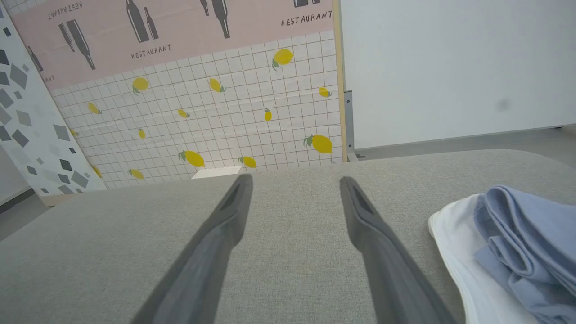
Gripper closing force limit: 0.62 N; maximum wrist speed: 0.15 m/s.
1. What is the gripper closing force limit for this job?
The gripper closing force limit is 0.62 N.
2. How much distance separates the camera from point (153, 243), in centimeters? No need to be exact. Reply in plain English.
The camera is 29 cm from point (153, 243).
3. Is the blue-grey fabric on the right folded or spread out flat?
The blue-grey fabric is folded.
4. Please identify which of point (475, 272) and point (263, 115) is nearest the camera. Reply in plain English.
Point (475, 272).
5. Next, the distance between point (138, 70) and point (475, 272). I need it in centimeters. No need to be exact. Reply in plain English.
105 cm or so.
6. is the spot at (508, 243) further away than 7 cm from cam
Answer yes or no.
Yes
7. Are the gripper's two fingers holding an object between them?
No, nothing is between them.
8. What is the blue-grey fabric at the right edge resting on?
It is resting on a white cloth-like item.
